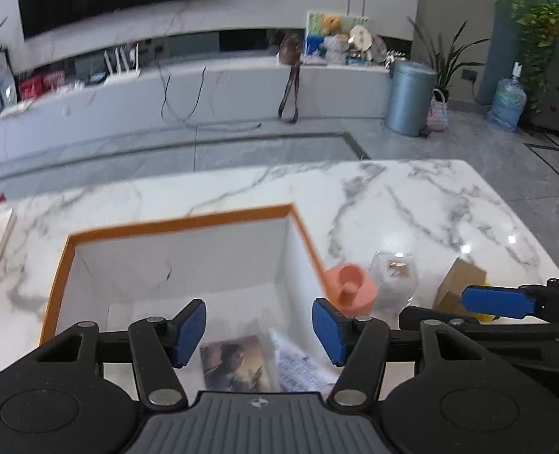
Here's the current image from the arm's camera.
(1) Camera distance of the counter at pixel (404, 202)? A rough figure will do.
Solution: 49 cm
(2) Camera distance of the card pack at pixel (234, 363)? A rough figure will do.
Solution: 26 cm
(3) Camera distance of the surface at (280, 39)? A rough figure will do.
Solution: 163 cm
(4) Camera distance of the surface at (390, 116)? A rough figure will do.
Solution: 166 cm
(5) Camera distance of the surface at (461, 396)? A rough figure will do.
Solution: 5 cm
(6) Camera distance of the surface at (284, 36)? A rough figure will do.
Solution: 162 cm
